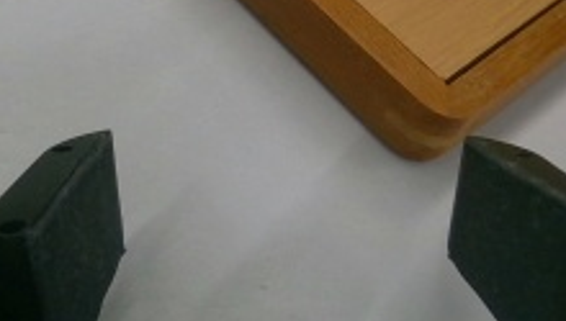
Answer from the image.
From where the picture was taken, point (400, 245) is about 12.4 cm away.
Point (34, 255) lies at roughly 6.7 cm from the camera.
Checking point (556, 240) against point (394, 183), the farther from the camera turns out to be point (394, 183).
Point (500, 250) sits 9.2 cm from the camera.
